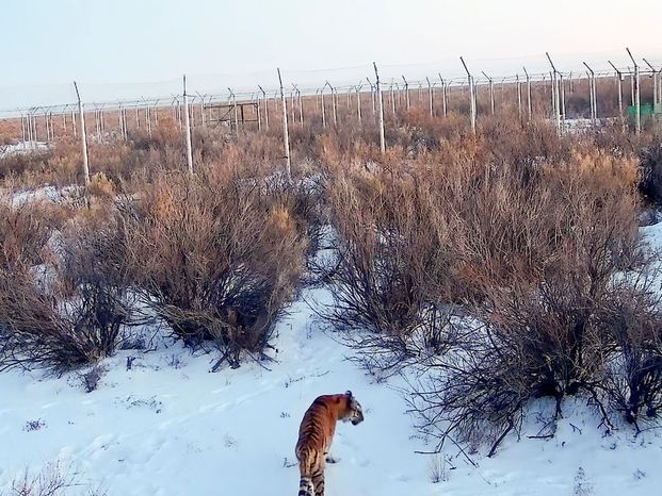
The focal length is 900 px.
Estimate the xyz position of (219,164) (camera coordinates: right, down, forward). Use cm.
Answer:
(-192, -143, 1546)

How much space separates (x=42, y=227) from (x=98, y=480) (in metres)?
6.95

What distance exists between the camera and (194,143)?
2867 centimetres

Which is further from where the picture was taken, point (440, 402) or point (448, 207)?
point (448, 207)

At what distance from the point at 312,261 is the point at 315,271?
526mm

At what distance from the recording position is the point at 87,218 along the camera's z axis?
13051 millimetres

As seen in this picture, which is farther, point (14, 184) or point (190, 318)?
point (14, 184)

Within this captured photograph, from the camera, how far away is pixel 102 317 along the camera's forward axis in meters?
10.6

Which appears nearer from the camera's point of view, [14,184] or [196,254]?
[196,254]

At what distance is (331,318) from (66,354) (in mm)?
3089

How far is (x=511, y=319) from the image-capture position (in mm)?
7269

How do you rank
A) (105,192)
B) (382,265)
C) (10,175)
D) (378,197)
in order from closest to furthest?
(382,265) → (378,197) → (105,192) → (10,175)

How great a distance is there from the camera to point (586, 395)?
24.4 ft

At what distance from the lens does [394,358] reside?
9.04 metres

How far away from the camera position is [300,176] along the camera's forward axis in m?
16.1

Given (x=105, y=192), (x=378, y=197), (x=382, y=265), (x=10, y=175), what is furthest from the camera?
(x=10, y=175)

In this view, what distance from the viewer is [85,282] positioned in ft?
35.1

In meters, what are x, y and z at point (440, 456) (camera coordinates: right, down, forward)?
(0.88, 1.66, 7.21)

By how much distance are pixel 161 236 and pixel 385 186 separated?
3.46 meters

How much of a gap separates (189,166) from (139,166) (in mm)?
6030

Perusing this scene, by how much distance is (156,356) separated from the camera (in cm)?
1045

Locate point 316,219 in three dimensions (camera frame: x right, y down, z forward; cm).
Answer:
(-23, -44, 1401)

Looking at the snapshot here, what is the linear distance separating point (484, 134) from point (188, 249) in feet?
31.8
